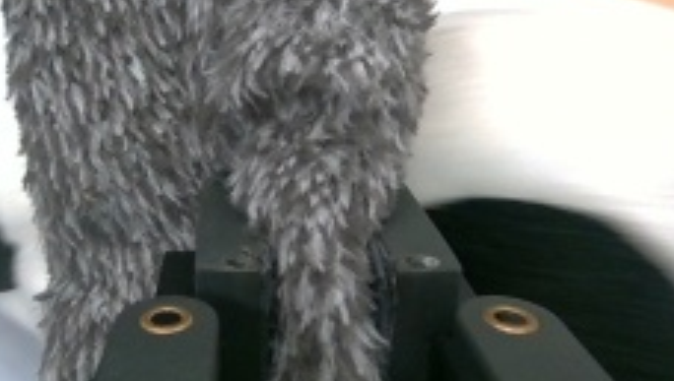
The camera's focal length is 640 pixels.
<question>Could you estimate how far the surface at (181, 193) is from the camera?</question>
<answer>0.103 m</answer>
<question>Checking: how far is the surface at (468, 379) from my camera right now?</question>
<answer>0.071 m</answer>
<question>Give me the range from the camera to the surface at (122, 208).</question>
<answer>0.104 m</answer>
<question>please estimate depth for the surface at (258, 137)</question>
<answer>0.089 m</answer>
